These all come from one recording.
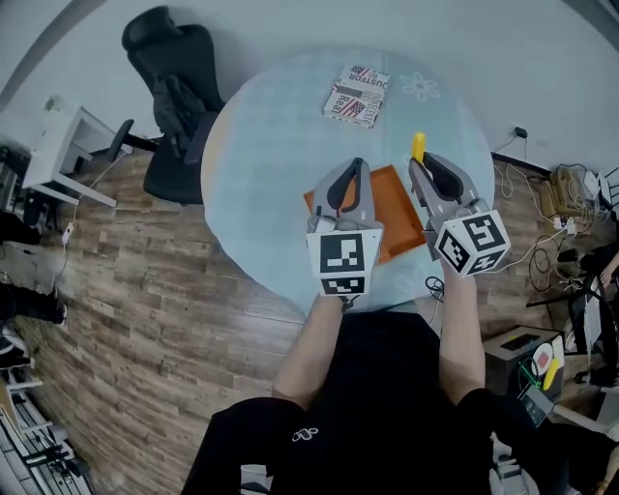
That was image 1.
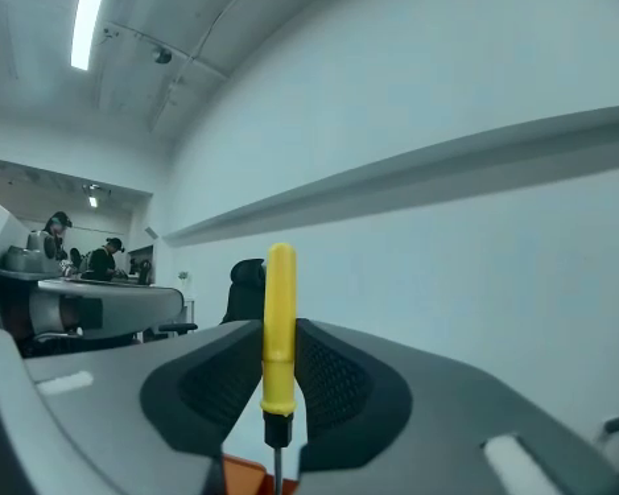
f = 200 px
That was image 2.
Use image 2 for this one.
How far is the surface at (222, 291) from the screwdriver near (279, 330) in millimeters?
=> 1596 mm
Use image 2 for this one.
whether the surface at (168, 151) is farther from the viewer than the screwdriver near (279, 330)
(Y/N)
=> Y
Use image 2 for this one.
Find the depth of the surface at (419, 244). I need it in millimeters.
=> 718 mm
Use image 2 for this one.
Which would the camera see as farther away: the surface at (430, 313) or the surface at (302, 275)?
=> the surface at (302, 275)
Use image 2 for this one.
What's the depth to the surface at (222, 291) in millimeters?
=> 1515 mm
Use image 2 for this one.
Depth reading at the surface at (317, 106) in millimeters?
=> 841 mm
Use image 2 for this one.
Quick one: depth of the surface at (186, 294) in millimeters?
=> 1901 mm
